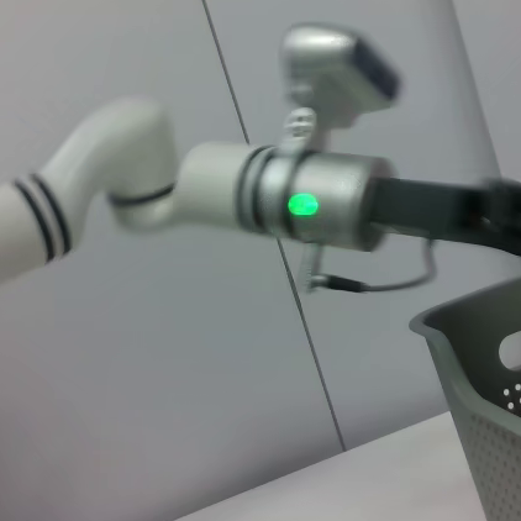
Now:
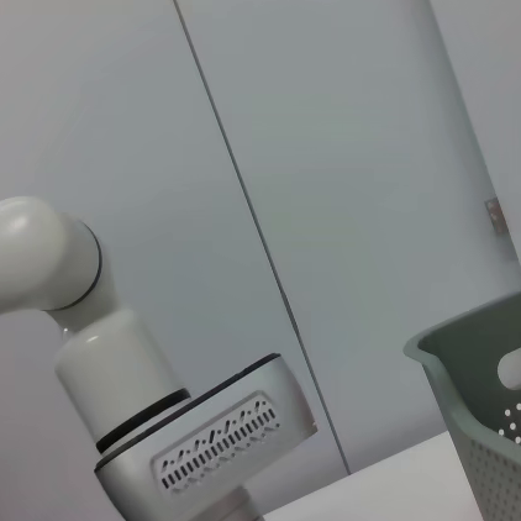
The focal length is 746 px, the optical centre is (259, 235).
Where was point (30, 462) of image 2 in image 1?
[33, 423]
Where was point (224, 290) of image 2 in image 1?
[230, 264]
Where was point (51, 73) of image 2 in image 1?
[69, 40]
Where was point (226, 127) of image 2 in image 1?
[240, 103]
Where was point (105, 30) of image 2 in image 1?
[125, 0]
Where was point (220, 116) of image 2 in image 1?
[235, 92]
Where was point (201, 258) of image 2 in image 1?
[210, 232]
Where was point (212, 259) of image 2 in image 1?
[221, 233]
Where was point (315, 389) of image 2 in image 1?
[315, 365]
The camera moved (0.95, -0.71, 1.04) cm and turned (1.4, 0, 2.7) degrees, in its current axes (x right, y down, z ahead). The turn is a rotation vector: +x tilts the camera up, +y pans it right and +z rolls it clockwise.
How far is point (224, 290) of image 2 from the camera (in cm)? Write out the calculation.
Same point in image 1: (230, 264)
Lens distortion: small
Without the rotation = (230, 264) rotated by (-1.4, 0, -2.7) degrees = (232, 284)
Disparity in x = 232 - 224 = 8 px, too small to triangulate
Depth: about 82.1 cm
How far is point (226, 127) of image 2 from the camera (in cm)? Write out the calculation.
Same point in image 1: (240, 103)
Lens distortion: small
Without the rotation = (240, 103) rotated by (-1.4, 0, -2.7) degrees = (234, 123)
Disparity in x = 234 - 226 = 8 px, too small to triangulate
Depth: about 80.7 cm
